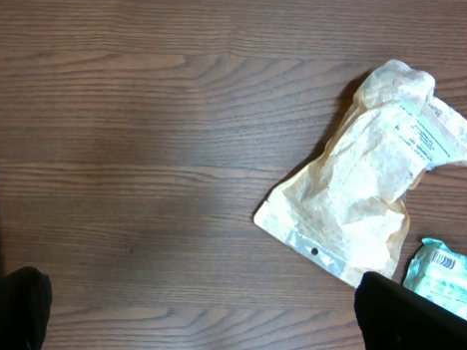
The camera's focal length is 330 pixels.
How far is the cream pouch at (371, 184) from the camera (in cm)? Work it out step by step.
Physical size ≈ 21.0 cm
Edges: (304, 255), (447, 105)
Size in the image = √((447 - 304)² + (255 - 105)²) = 207 px
Distance from the camera = focal length × physical size / size in the image = 330 × 21.0 / 207 = 33.5 cm
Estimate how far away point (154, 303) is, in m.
0.367
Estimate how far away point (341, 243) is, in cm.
34.1
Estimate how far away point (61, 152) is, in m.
0.361
